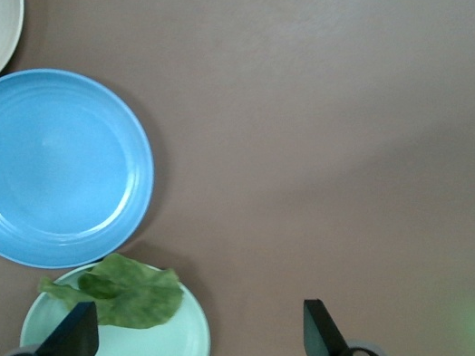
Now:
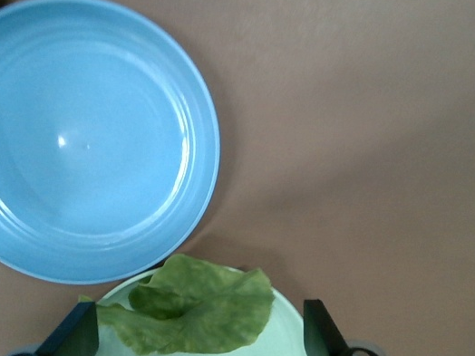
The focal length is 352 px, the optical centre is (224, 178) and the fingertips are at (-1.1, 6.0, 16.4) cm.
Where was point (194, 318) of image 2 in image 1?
[123, 300]
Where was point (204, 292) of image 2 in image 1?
[132, 282]
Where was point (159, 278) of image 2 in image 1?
[99, 268]
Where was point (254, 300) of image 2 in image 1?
[169, 291]
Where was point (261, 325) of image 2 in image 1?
[173, 311]
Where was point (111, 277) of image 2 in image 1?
[66, 265]
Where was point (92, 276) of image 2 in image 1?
[51, 263]
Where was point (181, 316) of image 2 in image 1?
[114, 298]
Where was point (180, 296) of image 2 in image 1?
[115, 283]
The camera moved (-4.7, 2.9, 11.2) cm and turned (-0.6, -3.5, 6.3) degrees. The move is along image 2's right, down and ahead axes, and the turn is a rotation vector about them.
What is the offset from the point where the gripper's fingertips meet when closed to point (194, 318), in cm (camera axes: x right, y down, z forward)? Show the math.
Same point in image 1: (123, 300)
Lens distortion: small
With the camera's turn undone = (123, 300) rotated by (0.6, 3.5, -6.3) degrees = (160, 303)
Parallax in x = 160 - 194 = -34 px
Pixels from centre = 160 - 224 = -64 px
Depth = (focal length * move right - pixels from centre * move ahead) / parallax = (352 * (-4.7) - (-64) * 11.2) / (-34) = (-1654.4 - (-716.8)) / (-34) = -937.6 / (-34) = 27.6 cm
Right of the camera = (x - centre x) * depth / focal length = (194 - 224) * 27.6 / 352 = -2.4 cm
Down from the camera = (y - centre y) * depth / focal length = (318 - 178) * 27.6 / 352 = 11.0 cm
Offset = (right, down, depth) - fingertips = (-2.4, 11.0, 27.6) - (-1.1, 6.0, 16.4) = (-1.3, 5.0, 11.2) cm
If I closed now, would that point be between the fingertips? no
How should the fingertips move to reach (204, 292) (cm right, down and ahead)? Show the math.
Same point in image 1: (132, 282)
Lens distortion: small
With the camera's turn undone = (132, 282) rotated by (0.6, 3.5, -6.3) degrees = (166, 285)
Parallax in x = 166 - 204 = -38 px
Pixels from centre = 166 - 224 = -58 px
Depth = (focal length * move right - pixels from centre * move ahead) / parallax = (352 * (-4.7) - (-58) * 11.2) / (-38) = (-1654.4 - (-649.6)) / (-38) = -1004.8 / (-38) = 26.4 cm
Right of the camera = (x - centre x) * depth / focal length = (204 - 224) * 26.4 / 352 = -1.5 cm
Down from the camera = (y - centre y) * depth / focal length = (292 - 178) * 26.4 / 352 = 8.5 cm
Offset = (right, down, depth) - fingertips = (-1.5, 8.5, 26.4) - (-1.1, 6.0, 16.4) = (-0.4, 2.5, 10.0) cm
If I closed now, would that point be between the fingertips? no
